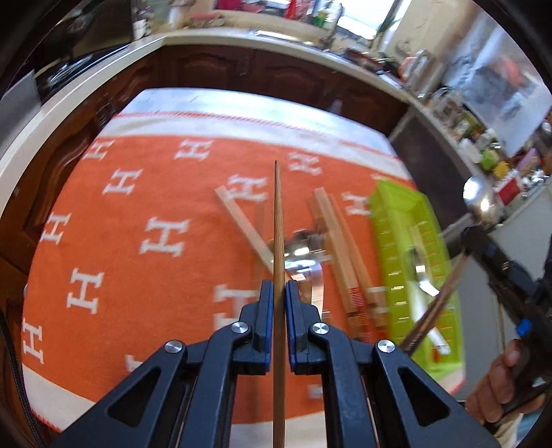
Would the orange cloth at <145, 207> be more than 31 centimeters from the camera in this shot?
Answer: no
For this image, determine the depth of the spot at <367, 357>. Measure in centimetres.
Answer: 6.4
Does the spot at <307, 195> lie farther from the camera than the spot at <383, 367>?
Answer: yes
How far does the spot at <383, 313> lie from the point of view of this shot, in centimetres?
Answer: 22.9
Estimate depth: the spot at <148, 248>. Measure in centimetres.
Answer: 19.6
